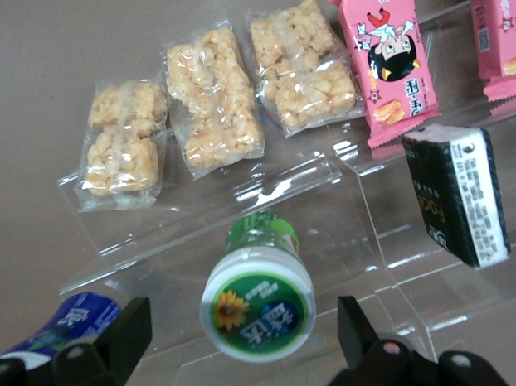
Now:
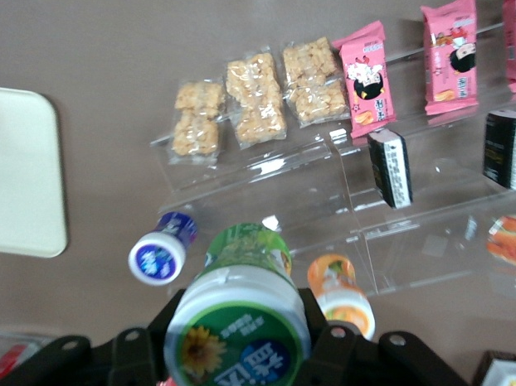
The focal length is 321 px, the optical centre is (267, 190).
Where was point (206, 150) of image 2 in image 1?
[136, 185]
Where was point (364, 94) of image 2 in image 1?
[386, 72]
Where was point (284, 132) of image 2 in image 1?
[261, 146]
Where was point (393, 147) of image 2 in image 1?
[469, 150]
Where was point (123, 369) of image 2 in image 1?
on the gripper
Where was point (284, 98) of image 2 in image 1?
[257, 96]
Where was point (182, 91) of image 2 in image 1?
[100, 97]
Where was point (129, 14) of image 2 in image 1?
out of view
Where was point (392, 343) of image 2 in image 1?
on the gripper
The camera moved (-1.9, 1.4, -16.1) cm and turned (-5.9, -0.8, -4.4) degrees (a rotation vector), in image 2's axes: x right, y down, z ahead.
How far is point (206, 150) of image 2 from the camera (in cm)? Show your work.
In image 1: (136, 185)
Lens distortion: small
Without the rotation = (136, 185) rotated by (5.9, 0.8, 4.4) degrees = (142, 142)
Shift in x = 142 - 206 = -64 px
Pixels from centre = 142 - 267 = -125 px
Depth = (focal length * move right - pixels from centre * move ahead) / shift = (321 * (-1.9) - (-125) * (-16.1)) / (-64) = (-609.9 - 2012.5) / (-64) = -2622.4 / (-64) = 41.0 cm
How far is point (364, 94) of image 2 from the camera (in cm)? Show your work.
In image 1: (386, 72)
Lens distortion: small
Without the rotation = (386, 72) rotated by (5.9, 0.8, 4.4) degrees = (407, 42)
Shift in y = 42 - 94 = -52 px
Pixels from centre = 42 - 190 = -148 px
Depth = (focal length * move down - pixels from centre * move ahead) / shift = (321 * 1.4 - (-148) * (-16.1)) / (-52) = (449.4 - 2382.8) / (-52) = -1933.4 / (-52) = 37.2 cm
